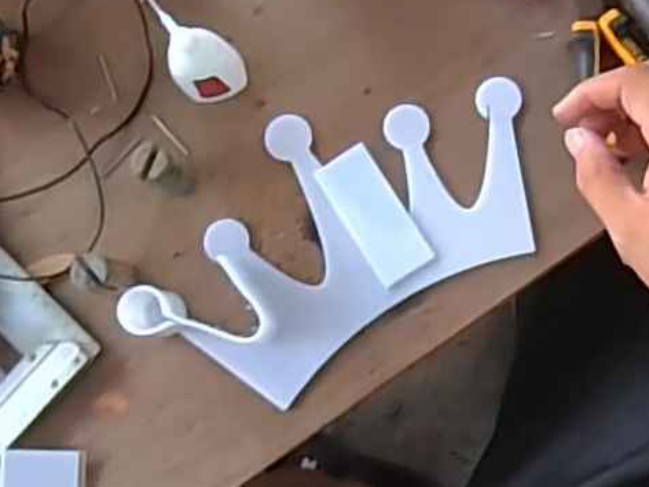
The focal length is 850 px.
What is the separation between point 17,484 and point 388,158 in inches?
12.67

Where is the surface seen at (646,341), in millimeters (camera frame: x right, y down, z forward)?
(219, 67, 560)

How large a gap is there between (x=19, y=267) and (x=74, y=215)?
0.05 meters

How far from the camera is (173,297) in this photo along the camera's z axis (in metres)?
0.56

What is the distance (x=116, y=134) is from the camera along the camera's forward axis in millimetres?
595

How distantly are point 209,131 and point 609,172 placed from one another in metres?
0.29

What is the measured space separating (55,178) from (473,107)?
11.68 inches

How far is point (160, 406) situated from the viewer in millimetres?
565

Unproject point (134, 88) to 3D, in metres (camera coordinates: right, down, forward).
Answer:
(-0.133, -0.109, 0.605)

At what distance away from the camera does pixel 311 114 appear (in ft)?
1.90

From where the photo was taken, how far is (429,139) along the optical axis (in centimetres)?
56.0

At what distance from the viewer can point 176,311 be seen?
0.55 m

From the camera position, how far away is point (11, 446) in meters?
0.57

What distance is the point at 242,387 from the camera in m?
0.56

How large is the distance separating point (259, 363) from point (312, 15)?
0.24 metres

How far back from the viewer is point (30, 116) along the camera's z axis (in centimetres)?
61.4

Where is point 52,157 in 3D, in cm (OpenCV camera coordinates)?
(-19.0, -6.1, 61.1)
